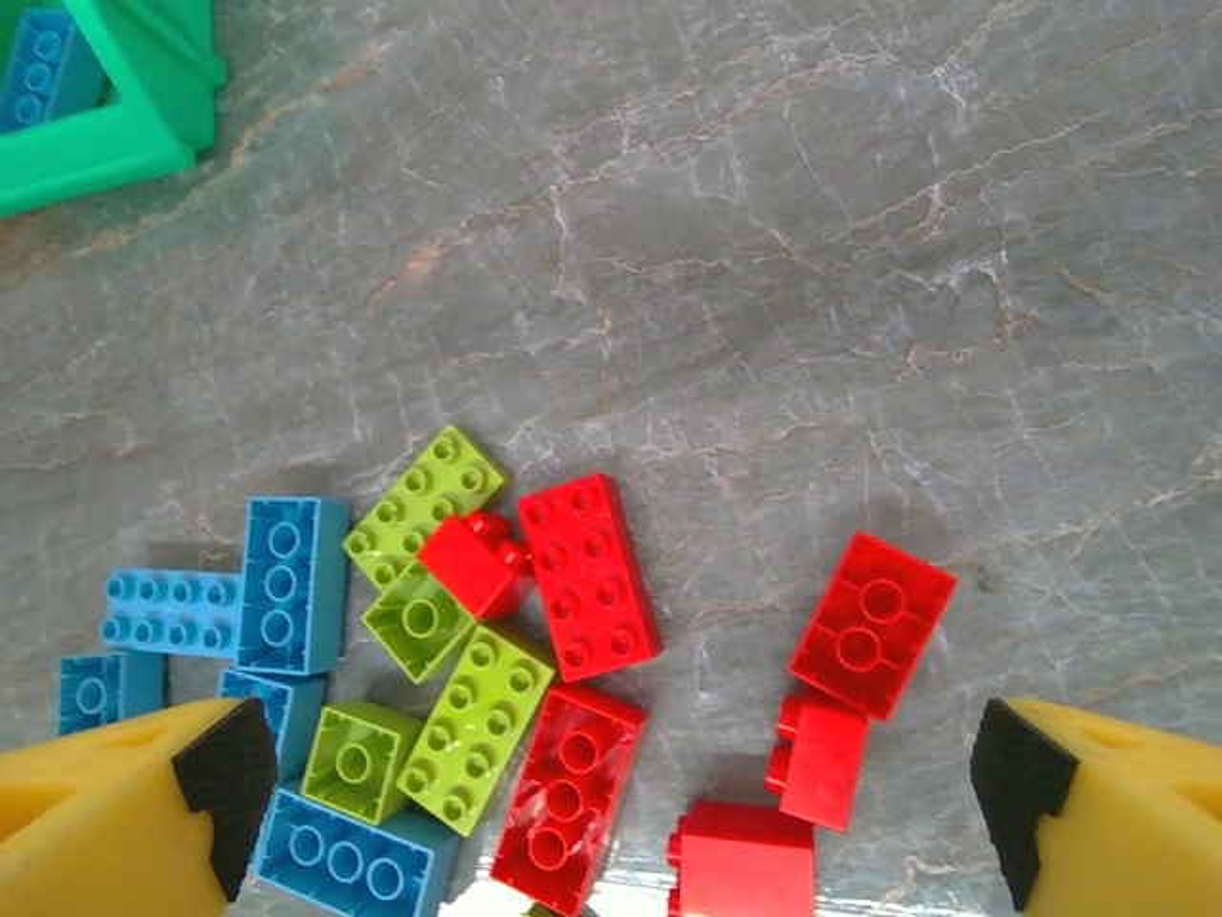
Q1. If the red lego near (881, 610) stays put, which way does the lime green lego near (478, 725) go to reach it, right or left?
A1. right

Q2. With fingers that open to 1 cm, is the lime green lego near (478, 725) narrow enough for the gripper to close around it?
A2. no

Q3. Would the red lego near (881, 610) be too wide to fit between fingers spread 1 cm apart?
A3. yes

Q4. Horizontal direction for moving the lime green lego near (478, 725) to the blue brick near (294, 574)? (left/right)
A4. left

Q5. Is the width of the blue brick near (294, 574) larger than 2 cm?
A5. yes

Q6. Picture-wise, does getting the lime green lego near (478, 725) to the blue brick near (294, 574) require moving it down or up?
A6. up

